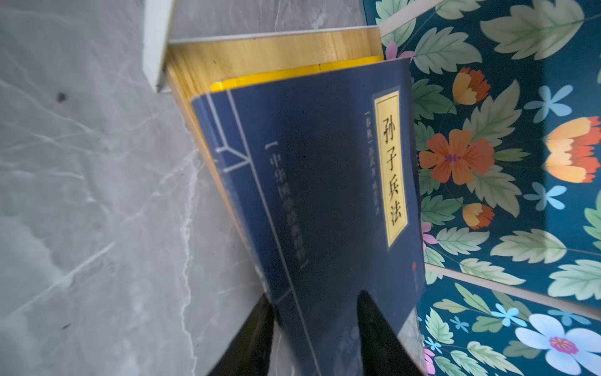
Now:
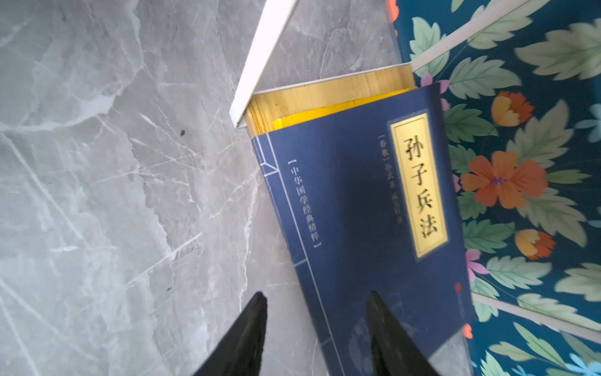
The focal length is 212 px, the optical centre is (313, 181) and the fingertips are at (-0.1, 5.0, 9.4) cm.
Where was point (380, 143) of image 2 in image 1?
[366, 121]
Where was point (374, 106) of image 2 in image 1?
[348, 75]
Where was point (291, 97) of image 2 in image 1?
[236, 53]
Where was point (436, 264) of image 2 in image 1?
[400, 248]
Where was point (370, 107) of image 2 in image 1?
[342, 75]
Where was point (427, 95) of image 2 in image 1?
[402, 69]
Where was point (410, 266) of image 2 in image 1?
[383, 257]
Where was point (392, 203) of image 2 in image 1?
[373, 193]
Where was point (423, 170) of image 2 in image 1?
[394, 154]
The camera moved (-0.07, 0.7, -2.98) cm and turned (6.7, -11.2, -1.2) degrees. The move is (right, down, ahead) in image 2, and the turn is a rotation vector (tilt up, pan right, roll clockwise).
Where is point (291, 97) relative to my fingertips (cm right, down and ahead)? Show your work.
Match in image 1: (236, 53)
Lens distortion: small
Corrected for the turn = (236, 53) rotated by (-6.7, 11.2, 1.2) degrees = (286, 89)
Disparity in y = 89 − 97 = -8 px, too small to triangulate
Estimated depth ≈ 16.1 cm
Right of the camera ≈ -1.7 cm
Down from the camera ≈ -6.0 cm
Offset = (right, down, depth) − fingertips = (-1.7, -6.0, 16.1) − (-0.1, 5.0, 9.4) = (-1.6, -11.0, 6.7) cm
Between the fingers? no
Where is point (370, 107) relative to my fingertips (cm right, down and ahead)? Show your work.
Match in image 1: (342, 75)
Lens distortion: small
Corrected for the turn = (342, 75) rotated by (-6.7, 11.2, 1.2) degrees = (385, 101)
Disparity in x = 385 − 370 = 15 px
Pixels from centre = 385 − 313 = 72 px
Depth = (focal length × move right − pixels from centre × move ahead) ÷ disparity = (212 × (-0.07) − 72 × (-2.98)) ÷ 15 = (-14.84 − (-214.56)) ÷ 15 = 199.72 ÷ 15 = 13.3 cm
Right of the camera ≈ 3.6 cm
Down from the camera ≈ -4.3 cm
Offset = (right, down, depth) − fingertips = (3.6, -4.3, 13.3) − (-0.1, 5.0, 9.4) = (3.7, -9.3, 3.9) cm
Between the fingers? no
